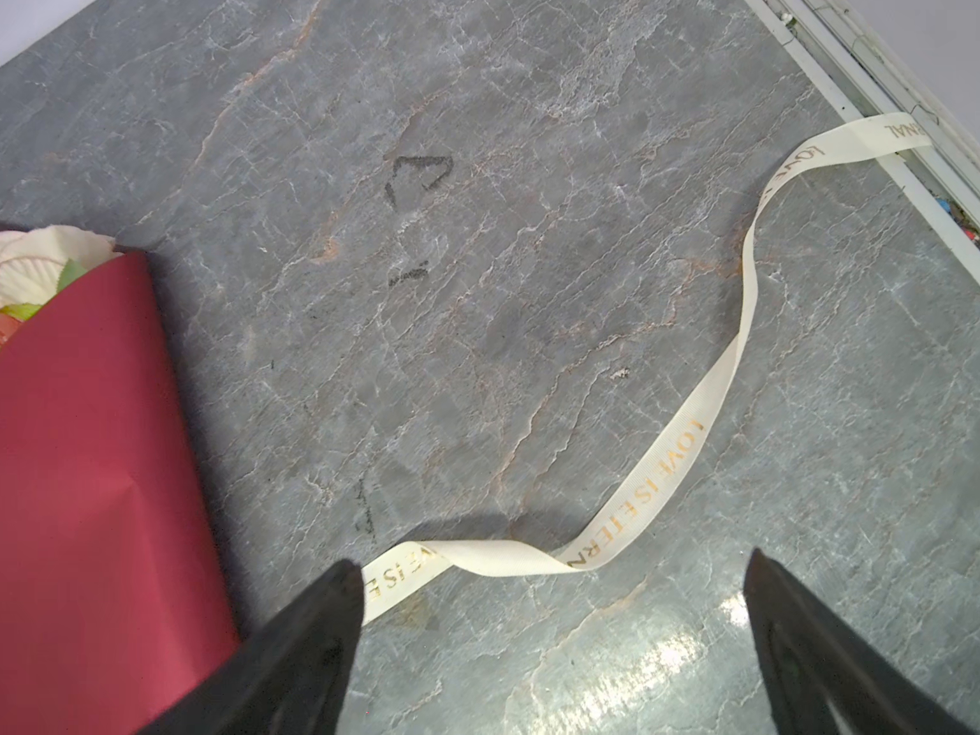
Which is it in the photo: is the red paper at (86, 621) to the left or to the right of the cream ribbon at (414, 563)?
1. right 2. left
2
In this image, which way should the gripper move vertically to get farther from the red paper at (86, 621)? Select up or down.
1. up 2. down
1
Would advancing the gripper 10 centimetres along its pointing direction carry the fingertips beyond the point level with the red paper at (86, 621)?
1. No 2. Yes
2
